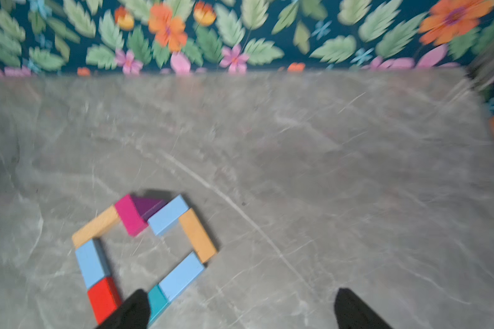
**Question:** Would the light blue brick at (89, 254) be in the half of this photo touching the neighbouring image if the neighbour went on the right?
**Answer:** No.

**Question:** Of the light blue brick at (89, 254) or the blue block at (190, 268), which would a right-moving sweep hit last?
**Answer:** The blue block.

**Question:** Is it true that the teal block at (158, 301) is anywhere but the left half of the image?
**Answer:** No.

